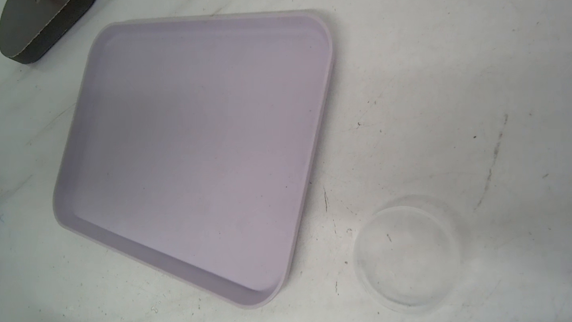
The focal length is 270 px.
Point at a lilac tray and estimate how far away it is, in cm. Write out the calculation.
Location: (182, 182)
Endpoints: (163, 271), (217, 17)
Size in the image = sqrt((217 - 163)**2 + (271 - 17)**2) = 260 px
Actual size ~ 23.2 cm
Depth = focal length * actual size / size in the image = 270 * 23.2 / 260 = 24.1 cm
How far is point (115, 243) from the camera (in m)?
0.268
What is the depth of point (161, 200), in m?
0.261
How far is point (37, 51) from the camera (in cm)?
37.2
